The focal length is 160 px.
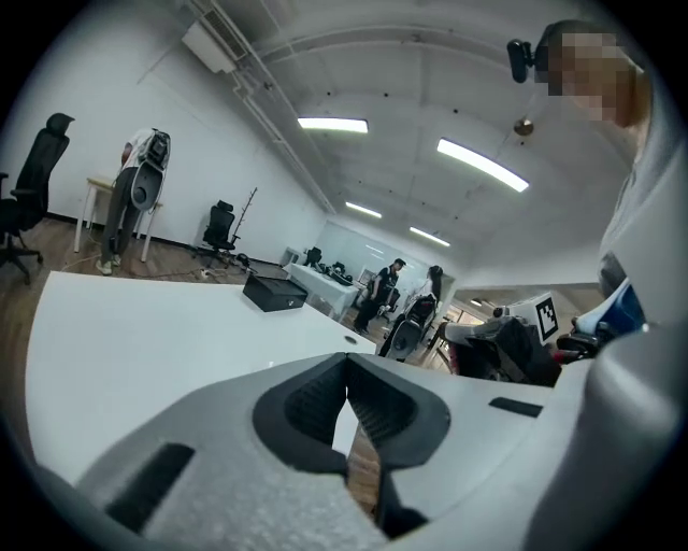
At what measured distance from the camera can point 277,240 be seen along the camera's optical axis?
423.4 centimetres

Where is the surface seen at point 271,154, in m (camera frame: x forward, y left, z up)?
(2.836, 1.575, 2.564)

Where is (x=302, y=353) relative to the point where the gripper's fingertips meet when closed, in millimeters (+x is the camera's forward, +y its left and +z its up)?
(280, 118, -153)

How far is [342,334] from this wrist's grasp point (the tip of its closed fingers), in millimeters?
558

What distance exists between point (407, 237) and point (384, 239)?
71.4cm

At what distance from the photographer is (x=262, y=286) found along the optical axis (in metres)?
0.511

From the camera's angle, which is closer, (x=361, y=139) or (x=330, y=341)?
(x=330, y=341)

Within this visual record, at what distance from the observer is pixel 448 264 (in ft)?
14.195

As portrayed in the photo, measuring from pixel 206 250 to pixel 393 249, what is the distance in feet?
15.181

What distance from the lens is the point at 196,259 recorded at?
216.5 centimetres

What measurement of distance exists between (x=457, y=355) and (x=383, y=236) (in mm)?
4850

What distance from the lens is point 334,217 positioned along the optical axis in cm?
509.4

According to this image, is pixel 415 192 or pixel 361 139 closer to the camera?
pixel 361 139

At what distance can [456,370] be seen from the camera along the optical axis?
0.184m

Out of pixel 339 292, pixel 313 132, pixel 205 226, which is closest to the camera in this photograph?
pixel 339 292

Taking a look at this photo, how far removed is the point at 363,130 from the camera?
1.640m

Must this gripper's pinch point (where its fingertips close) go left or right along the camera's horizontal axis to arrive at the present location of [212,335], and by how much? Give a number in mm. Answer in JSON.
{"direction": "left", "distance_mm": 289}

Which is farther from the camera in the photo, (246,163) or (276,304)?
(246,163)

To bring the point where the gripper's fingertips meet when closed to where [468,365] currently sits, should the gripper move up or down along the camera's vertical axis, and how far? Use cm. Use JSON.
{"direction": "down", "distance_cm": 6.8}

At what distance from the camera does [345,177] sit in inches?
172.06

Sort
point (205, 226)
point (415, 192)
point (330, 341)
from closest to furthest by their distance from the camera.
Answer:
1. point (330, 341)
2. point (205, 226)
3. point (415, 192)

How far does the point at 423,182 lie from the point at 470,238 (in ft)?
7.834

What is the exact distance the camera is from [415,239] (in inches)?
179.58

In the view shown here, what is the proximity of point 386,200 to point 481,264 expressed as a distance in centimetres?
330.2

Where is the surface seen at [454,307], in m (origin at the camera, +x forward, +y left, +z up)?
(4.443, -3.380, -1.026)

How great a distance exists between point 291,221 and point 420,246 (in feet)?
12.497

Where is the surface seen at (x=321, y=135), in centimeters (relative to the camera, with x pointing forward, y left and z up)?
(298.6, 52.3, 314.2)
